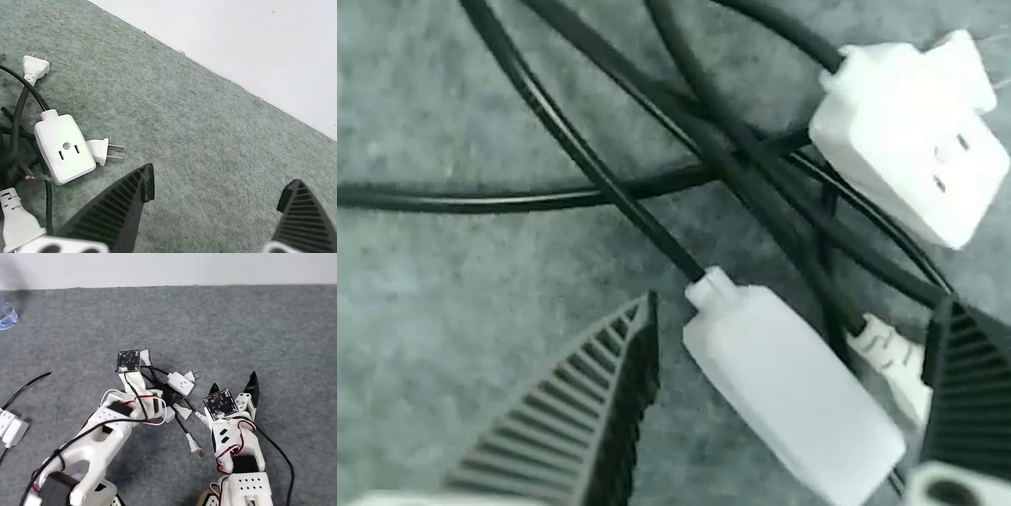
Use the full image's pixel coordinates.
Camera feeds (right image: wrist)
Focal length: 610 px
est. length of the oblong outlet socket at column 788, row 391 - 5.4cm
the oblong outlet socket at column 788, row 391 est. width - 2.3cm
